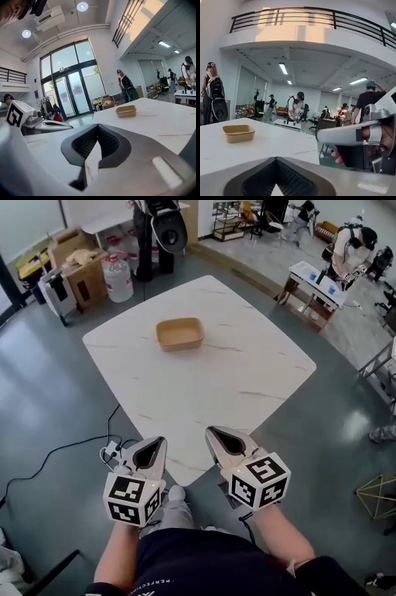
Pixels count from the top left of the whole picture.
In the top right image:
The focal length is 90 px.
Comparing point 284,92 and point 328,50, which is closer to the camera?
point 328,50

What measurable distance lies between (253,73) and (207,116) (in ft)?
11.790

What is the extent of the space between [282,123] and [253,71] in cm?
342.6

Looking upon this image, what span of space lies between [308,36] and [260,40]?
44.30 inches

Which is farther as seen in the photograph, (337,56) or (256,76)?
(256,76)

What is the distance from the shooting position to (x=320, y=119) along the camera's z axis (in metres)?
4.262

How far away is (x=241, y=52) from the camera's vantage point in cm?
298.4

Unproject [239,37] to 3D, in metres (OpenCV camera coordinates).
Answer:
(-1.481, -1.761, 2.052)

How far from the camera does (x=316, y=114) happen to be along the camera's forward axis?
524.7cm

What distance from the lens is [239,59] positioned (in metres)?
3.083

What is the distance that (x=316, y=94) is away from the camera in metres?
5.331

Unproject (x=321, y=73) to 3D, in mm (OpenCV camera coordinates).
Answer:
(1176, -1194, 4721)

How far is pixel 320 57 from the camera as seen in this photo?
10.348 ft

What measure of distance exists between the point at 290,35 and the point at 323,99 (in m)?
4.002

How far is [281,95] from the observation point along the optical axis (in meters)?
5.106

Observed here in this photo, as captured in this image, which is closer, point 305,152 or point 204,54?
point 305,152

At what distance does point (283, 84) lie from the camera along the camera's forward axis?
203.21 inches
